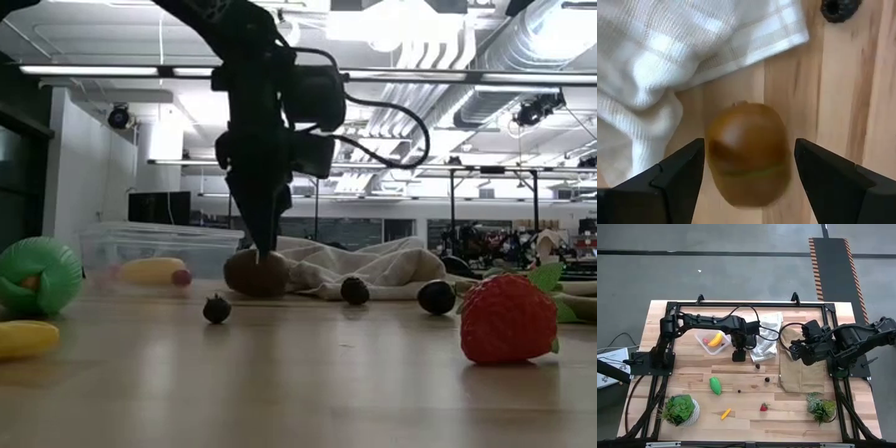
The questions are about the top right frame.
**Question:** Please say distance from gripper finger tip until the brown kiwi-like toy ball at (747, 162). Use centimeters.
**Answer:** About 1.3cm straight-line.

